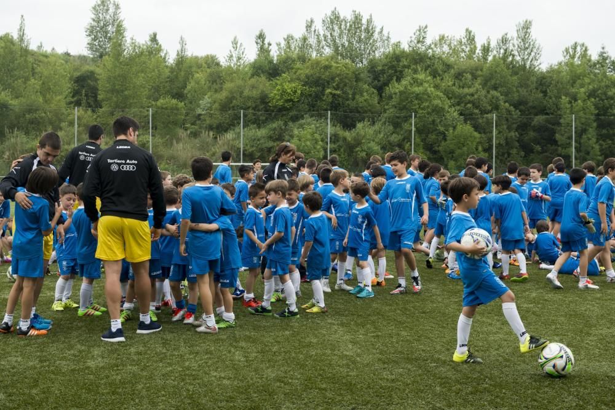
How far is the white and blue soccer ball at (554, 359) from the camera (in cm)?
487.9
